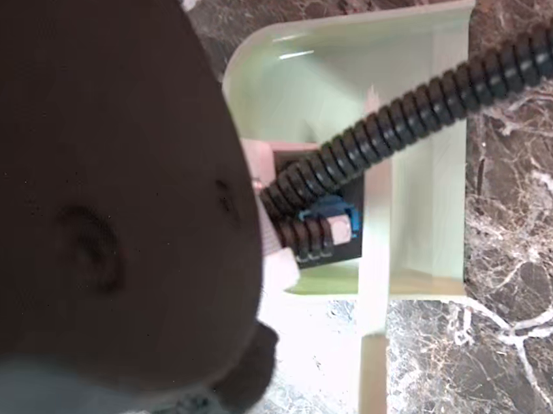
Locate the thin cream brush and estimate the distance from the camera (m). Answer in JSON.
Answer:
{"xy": [374, 401], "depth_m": 0.087}

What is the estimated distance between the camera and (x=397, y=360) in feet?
0.788

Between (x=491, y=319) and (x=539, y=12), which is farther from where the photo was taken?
(x=491, y=319)

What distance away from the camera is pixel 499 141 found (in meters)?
0.205

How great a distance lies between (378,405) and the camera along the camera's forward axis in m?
0.086

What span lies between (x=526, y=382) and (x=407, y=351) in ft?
0.227

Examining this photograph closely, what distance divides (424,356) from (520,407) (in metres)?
0.062

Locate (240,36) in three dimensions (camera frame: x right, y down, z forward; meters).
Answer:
(-0.014, -0.077, 0.244)

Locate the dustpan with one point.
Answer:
[426, 157]

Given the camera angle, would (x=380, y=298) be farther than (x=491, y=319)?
No

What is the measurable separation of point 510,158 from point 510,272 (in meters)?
0.055

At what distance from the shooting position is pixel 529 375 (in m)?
0.214

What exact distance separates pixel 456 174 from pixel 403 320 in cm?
8.1

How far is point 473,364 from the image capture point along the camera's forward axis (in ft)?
0.737

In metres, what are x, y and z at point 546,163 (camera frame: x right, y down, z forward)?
(0.132, -0.020, 0.198)

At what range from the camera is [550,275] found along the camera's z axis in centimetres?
20.4

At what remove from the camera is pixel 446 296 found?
21.4cm

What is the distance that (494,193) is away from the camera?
20.9cm
